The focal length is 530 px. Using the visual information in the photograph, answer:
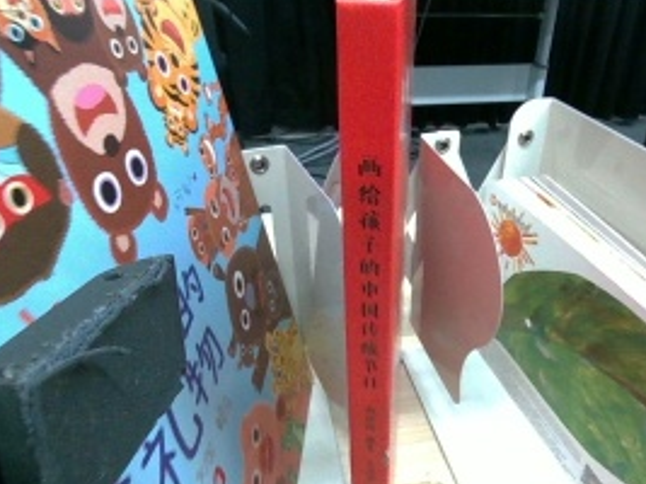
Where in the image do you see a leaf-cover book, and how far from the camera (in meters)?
(584, 359), 0.243 meters

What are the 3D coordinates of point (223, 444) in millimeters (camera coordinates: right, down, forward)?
(-36, 76, 202)

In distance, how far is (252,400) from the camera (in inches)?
9.28

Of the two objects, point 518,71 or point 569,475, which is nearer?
point 569,475

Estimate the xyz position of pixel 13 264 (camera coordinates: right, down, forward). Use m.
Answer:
(-0.064, 0.005, 0.117)

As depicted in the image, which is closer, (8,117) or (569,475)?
(8,117)

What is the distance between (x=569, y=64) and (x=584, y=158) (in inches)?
99.21

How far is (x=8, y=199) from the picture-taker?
0.118 metres

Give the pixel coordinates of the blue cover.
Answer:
(54, 131)

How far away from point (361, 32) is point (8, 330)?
9.0 cm

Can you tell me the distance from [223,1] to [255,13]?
0.128 metres

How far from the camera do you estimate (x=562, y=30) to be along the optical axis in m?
2.296

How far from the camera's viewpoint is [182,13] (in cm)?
21.3

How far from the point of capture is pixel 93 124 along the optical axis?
0.490 feet

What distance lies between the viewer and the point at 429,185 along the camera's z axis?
0.272 m

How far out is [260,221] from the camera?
0.275m

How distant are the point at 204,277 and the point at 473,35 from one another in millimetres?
2163

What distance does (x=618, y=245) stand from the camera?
9.35 inches

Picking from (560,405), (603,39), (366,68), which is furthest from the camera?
(603,39)

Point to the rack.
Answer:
(610, 177)
